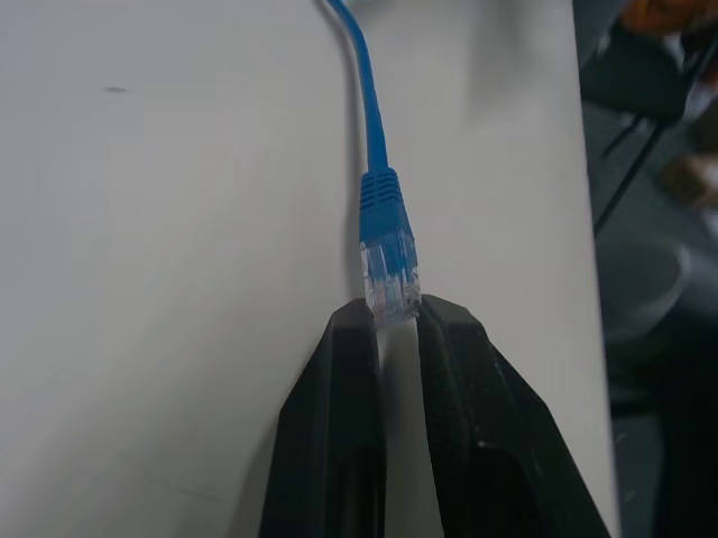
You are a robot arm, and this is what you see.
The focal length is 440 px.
Comparing the spot at column 507, row 52 and the spot at column 277, row 358, the more distant object is the spot at column 507, row 52.
The spot at column 329, row 47 has a depth from the camera of 6.8 inches.
Relative to the spot at column 440, row 465, the spot at column 255, row 327 is further back by 1.1 inches.
From the viewpoint of this photo, the spot at column 386, row 368 is 3.9 inches away.
The camera depth at the spot at column 390, row 226 is 4.0 inches.
